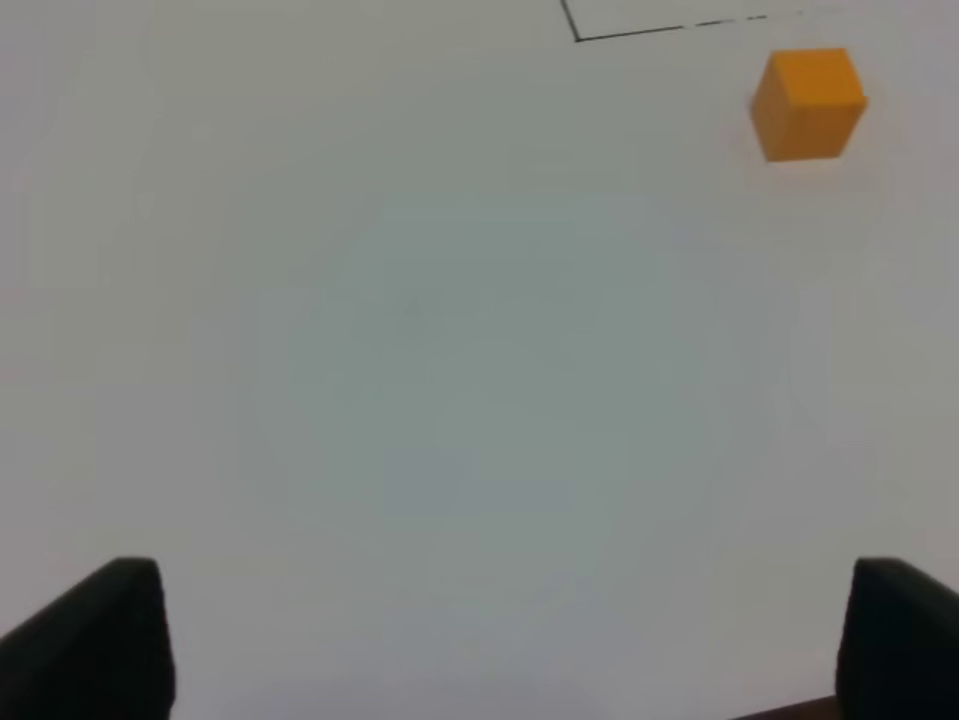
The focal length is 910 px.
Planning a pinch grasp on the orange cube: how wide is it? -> 5 centimetres
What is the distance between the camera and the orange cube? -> 43 centimetres
